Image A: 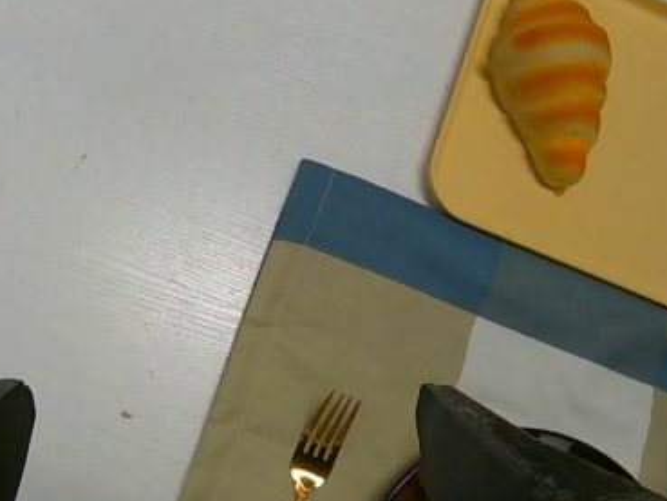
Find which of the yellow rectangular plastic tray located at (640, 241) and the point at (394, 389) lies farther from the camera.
the yellow rectangular plastic tray located at (640, 241)
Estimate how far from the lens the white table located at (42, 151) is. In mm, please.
451 mm
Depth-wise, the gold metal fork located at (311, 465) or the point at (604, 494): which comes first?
the point at (604, 494)
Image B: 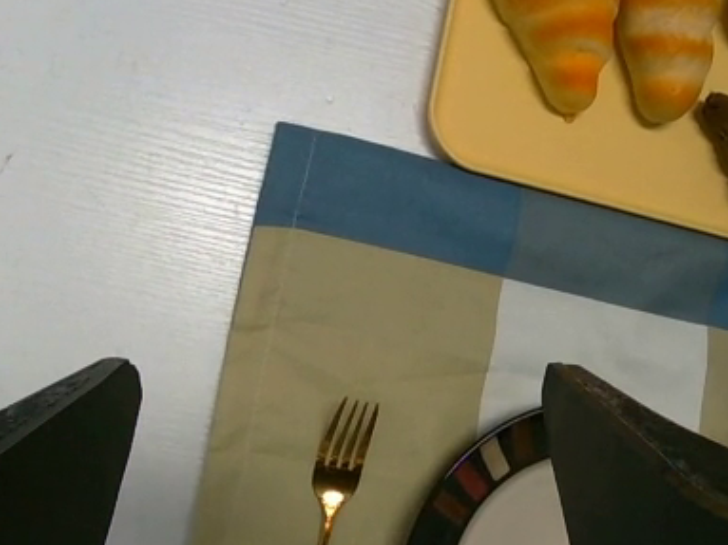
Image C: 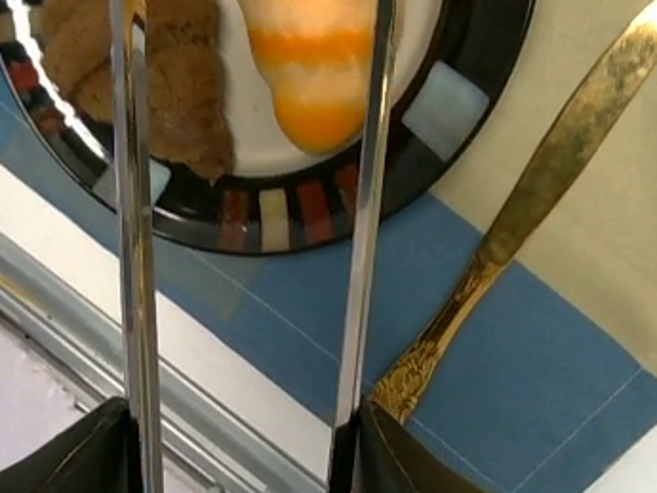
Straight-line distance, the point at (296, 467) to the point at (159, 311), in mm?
105 mm
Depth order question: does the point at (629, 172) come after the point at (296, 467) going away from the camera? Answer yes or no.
no
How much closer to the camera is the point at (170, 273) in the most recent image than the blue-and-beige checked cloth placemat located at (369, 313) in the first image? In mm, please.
120 mm
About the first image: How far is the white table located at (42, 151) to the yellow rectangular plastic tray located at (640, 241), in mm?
423 mm
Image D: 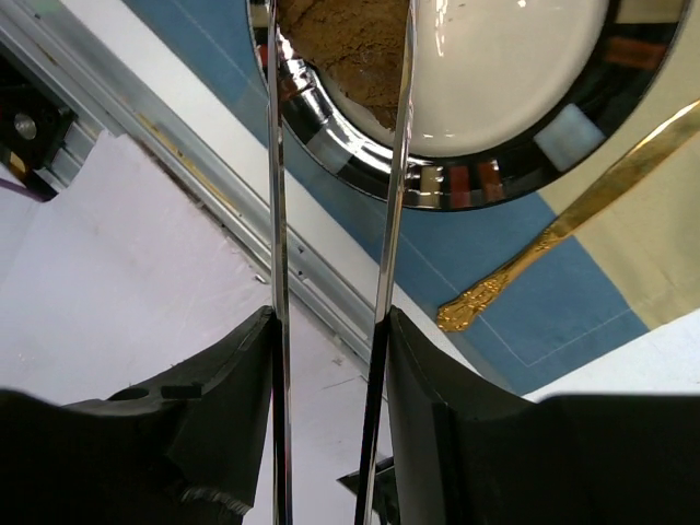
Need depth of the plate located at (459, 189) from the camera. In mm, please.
265 mm
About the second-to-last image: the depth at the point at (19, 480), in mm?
92 mm
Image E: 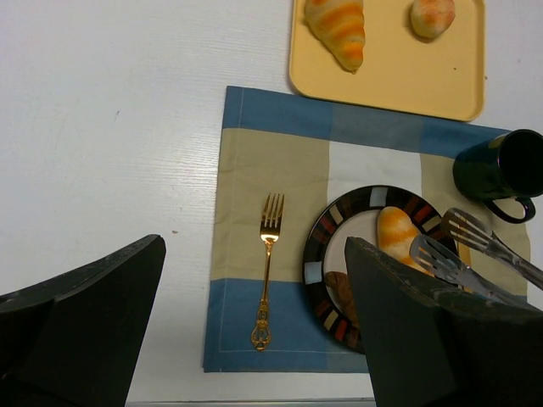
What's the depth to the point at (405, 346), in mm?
86 mm
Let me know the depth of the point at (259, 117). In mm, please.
449 mm
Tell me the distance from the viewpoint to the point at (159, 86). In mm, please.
436 mm
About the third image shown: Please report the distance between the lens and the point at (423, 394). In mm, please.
339 mm
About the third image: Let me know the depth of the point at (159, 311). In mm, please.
363 mm
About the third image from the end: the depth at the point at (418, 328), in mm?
333 mm
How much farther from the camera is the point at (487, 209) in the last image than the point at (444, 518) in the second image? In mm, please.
88 mm
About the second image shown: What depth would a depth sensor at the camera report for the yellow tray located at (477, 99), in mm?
449 mm
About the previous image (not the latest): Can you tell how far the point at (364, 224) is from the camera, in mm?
314 mm
